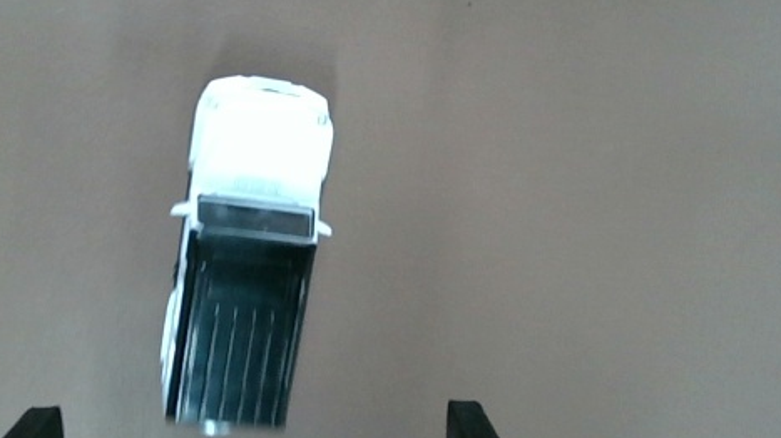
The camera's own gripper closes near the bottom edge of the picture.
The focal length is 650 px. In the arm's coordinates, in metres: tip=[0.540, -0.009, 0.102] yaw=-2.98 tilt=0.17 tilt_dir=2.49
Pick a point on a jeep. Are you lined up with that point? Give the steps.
Jeep: pixel (245, 278)
Going straight down, the gripper lands at: (248, 315)
Gap right in the image ≈ -0.001 m
Gap up in the image ≈ 0.014 m
Image right, in the arm's axes = (cos(yaw), sin(yaw)) = (cos(-2.98), sin(-2.98)) = (-0.987, -0.161)
Image up, in the arm's axes = (-sin(yaw), cos(yaw)) = (0.161, -0.987)
Move = gap right × image right + gap up × image up = -0.001 × (-0.987, -0.161) + 0.014 × (0.161, -0.987) = (0.003, -0.014) m
Goal = tip + move = (0.540, -0.009) + (0.003, -0.014) = (0.543, -0.023) m
Distance to move = √(0.003² + (-0.014)²) = 0.014 m
Lined up (within 0.02 m)? 0.014 < 0.02, so yes
